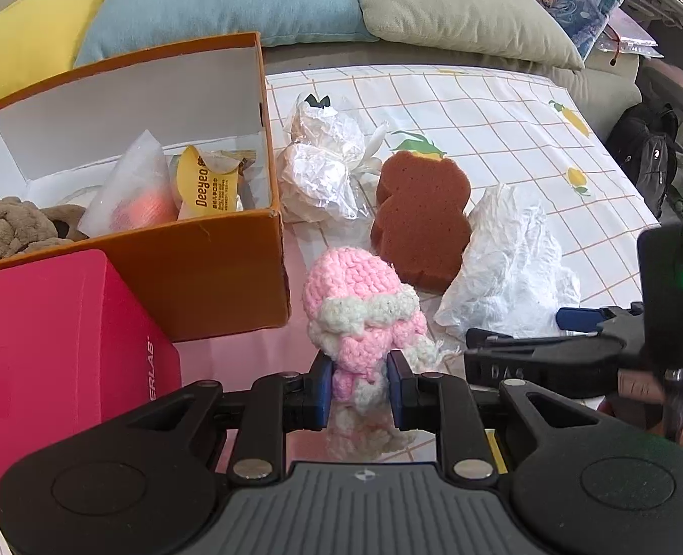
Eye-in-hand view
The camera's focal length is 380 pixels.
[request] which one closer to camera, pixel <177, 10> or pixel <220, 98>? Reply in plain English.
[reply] Pixel <177, 10> and pixel <220, 98> differ in depth, and the closer of them is pixel <220, 98>.
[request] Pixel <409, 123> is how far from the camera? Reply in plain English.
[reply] Measured from the camera, pixel <409, 123> is 40.0 centimeters away.
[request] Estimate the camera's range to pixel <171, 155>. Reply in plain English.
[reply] Seen from the camera, pixel <171, 155> lies at a depth of 33.4 centimeters.
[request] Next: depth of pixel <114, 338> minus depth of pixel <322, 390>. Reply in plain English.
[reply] The camera's distance to pixel <114, 338> is greater than its distance to pixel <322, 390> by 3.3 centimeters.
